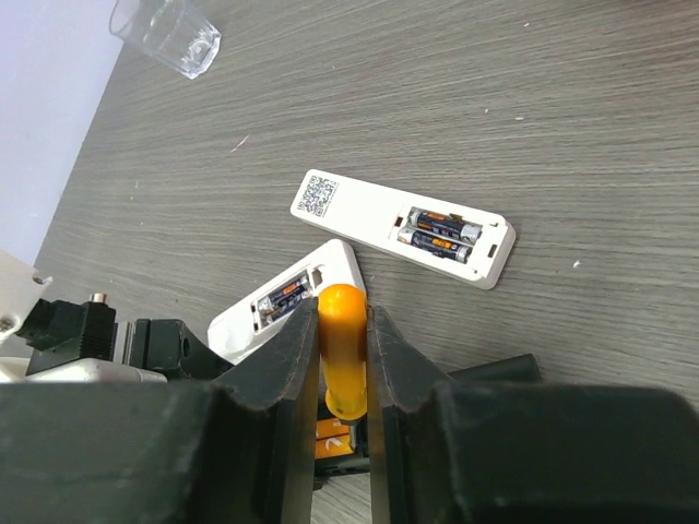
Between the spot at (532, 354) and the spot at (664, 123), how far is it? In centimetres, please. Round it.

12 cm.

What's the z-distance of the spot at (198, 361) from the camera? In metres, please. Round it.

0.18 m.

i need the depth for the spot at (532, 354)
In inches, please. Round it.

8 in.

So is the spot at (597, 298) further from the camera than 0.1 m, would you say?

Yes.

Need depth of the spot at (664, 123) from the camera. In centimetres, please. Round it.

19 cm.

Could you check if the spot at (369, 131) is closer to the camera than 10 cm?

No.

